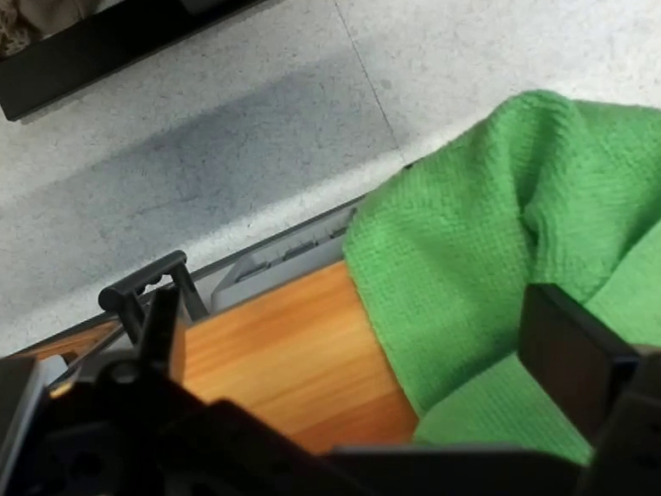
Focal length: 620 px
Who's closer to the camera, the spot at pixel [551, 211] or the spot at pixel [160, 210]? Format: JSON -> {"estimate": "spot at pixel [551, 211]"}
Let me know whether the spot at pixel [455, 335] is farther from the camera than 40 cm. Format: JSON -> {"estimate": false}
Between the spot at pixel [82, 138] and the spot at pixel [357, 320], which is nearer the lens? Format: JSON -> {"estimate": "spot at pixel [357, 320]"}
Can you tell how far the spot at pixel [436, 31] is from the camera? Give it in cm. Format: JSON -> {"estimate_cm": 76.5}
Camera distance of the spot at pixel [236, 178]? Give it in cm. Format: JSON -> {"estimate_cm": 79.9}
